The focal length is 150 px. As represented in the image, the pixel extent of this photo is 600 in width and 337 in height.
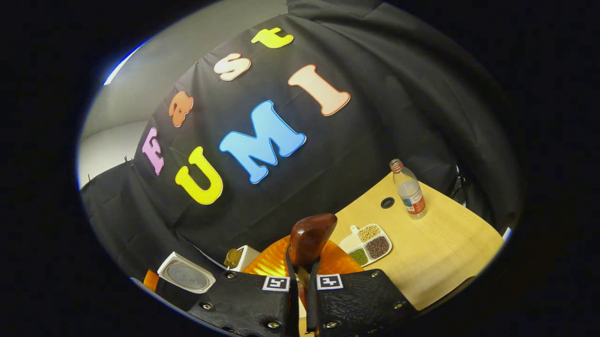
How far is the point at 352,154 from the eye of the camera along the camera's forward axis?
2.221 ft

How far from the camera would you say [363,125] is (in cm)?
64.1

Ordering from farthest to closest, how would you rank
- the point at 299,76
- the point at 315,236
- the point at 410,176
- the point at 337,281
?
the point at 299,76 → the point at 410,176 → the point at 315,236 → the point at 337,281

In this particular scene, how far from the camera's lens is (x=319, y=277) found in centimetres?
6.5

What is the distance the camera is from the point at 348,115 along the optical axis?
0.63 m

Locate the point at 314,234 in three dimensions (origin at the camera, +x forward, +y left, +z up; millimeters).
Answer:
(83, -8, -43)

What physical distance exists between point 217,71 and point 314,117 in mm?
684

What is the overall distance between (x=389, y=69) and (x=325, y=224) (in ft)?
2.68

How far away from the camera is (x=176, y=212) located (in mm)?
729

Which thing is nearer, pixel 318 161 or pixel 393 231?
pixel 393 231

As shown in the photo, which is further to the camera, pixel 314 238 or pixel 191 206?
pixel 191 206

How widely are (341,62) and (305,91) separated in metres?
0.27

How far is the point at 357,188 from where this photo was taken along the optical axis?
714 mm

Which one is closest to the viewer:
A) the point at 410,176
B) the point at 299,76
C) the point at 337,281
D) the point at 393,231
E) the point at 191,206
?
the point at 337,281

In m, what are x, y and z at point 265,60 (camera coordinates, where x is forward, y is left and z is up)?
(0.584, 0.191, 0.667)

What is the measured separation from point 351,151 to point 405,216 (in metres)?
0.41

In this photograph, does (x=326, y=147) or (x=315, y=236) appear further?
(x=326, y=147)

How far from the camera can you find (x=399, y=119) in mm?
579

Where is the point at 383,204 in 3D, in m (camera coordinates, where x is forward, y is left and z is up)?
(0.482, -0.301, -0.140)

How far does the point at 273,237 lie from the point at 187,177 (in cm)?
66.6

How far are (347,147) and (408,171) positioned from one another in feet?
1.29

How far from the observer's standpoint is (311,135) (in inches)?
26.32

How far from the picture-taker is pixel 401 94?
20.41 inches
